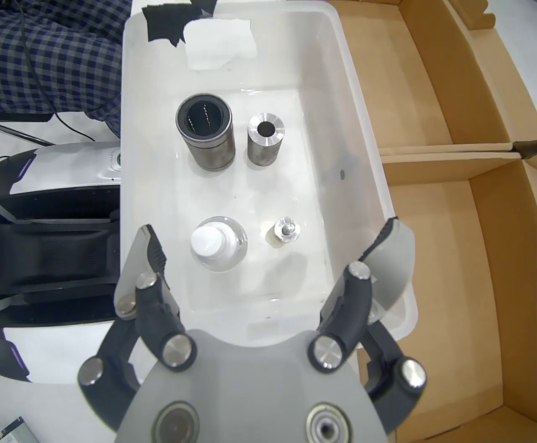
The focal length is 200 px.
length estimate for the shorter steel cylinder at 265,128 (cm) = 6
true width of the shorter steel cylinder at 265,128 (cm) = 3
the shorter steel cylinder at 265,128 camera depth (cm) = 21
